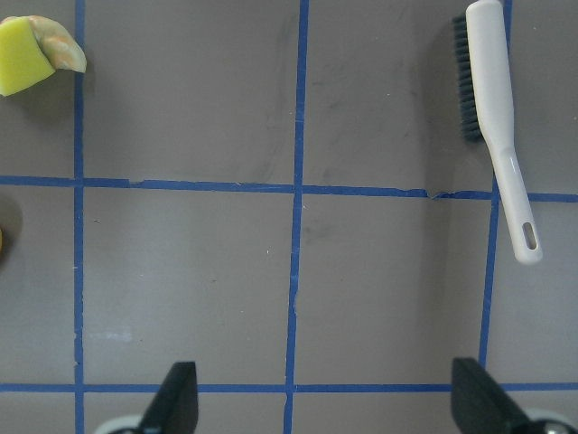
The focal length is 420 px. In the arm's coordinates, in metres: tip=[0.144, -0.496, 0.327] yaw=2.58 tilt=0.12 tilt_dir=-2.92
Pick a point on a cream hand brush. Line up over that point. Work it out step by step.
Cream hand brush: pixel (497, 118)
Going straight down, the gripper lands at: (281, 262)
Error right in the image ≈ 0.224 m
Error up in the image ≈ 0.149 m
Image right, in the arm's axes = (cos(yaw), sin(yaw)) = (cos(2.58), sin(2.58)) = (-0.846, 0.533)
Image up, in the arm's axes = (-sin(yaw), cos(yaw)) = (-0.533, -0.846)
Move = error right · image right + error up · image up = 0.224 · (-0.846, 0.533) + 0.149 · (-0.533, -0.846) = (-0.269, -0.007) m
Goal = tip + move = (0.144, -0.496) + (-0.269, -0.007) = (-0.125, -0.503) m
Length of the move = √((-0.269)² + (-0.007)²) = 0.269 m
Lined up already (within 0.02 m)? 0.269 ≥ 0.02, so no
